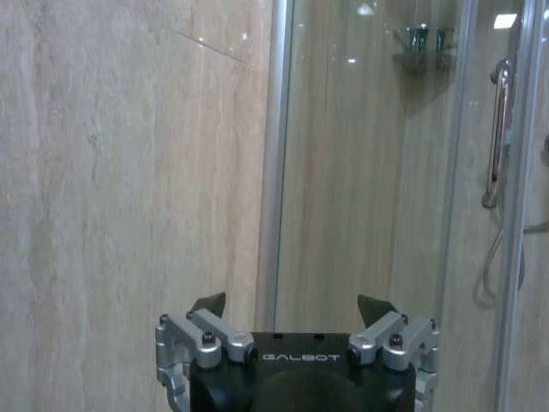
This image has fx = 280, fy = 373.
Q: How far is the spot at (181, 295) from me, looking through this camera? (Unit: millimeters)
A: approx. 538 mm
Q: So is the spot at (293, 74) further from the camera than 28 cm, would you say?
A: yes
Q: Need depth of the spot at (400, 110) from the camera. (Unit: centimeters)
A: approx. 50.4 cm
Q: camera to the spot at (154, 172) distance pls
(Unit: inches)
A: approx. 19.3 in
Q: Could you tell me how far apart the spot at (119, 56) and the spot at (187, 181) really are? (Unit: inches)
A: approx. 7.4 in
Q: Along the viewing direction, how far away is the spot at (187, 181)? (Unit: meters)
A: approx. 0.534 m
